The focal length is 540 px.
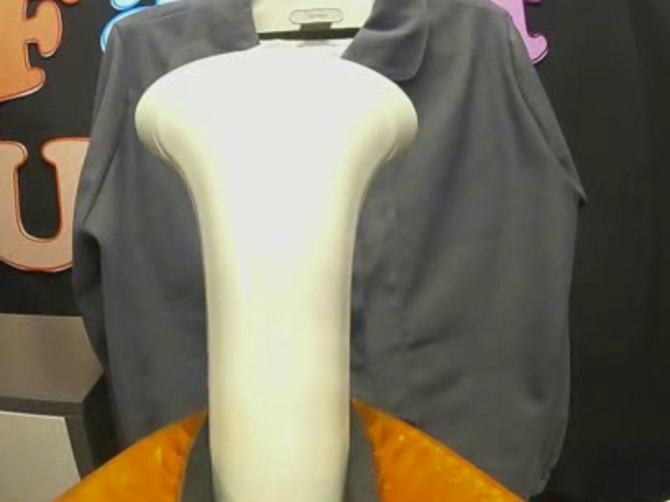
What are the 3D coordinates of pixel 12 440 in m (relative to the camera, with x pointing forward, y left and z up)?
(0.402, 0.286, -0.212)

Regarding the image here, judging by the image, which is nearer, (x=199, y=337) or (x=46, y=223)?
(x=199, y=337)

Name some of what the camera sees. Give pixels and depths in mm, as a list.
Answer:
- garment steamer [276, 299]: 124 mm

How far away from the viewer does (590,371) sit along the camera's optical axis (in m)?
1.265

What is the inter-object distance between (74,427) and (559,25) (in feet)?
4.512

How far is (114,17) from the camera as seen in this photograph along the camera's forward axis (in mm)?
1010

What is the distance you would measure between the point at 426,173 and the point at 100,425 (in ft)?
1.304

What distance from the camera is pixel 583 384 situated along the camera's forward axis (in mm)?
1273

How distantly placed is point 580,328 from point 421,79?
1.037 metres

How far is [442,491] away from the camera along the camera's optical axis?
9.7 cm

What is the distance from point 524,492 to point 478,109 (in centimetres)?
43.4

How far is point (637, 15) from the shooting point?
117.9 cm

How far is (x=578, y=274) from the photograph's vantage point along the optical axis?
1.232 m

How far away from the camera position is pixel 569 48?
117.3 centimetres

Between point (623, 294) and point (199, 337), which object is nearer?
point (199, 337)

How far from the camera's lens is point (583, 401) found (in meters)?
1.280

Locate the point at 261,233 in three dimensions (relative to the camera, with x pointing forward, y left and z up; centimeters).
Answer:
(12.7, 1.7, 0.5)

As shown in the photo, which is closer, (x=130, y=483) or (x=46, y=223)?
(x=130, y=483)
